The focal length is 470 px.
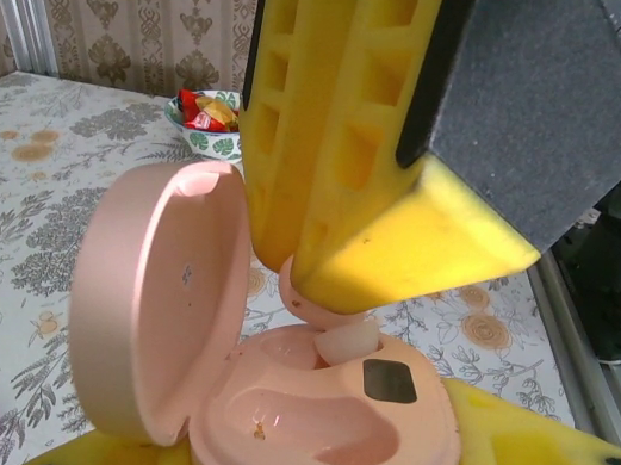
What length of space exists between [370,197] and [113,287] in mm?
36

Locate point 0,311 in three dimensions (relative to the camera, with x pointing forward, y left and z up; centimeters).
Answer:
(33.1, 22.1, -5.7)

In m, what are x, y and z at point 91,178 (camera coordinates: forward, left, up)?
(0.485, 0.228, 0.056)

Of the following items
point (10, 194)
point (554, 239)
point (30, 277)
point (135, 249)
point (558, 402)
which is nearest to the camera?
point (135, 249)

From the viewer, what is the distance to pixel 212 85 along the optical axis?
2.365 ft

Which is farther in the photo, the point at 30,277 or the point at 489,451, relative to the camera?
the point at 30,277

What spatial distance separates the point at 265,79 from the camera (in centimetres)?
9.8

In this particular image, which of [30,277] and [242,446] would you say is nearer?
[242,446]

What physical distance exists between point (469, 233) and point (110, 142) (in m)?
0.560

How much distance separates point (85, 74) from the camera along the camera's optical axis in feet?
2.454

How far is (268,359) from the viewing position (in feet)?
0.270

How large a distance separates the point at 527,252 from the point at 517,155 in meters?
0.018

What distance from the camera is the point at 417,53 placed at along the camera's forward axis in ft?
0.199

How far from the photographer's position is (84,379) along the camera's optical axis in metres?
0.052

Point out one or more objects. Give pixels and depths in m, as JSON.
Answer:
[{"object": "pink charging case", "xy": [328, 431], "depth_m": 0.069}]

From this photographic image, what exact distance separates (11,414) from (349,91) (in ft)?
0.977

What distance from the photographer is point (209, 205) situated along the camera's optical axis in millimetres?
75

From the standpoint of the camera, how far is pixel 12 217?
0.418 metres
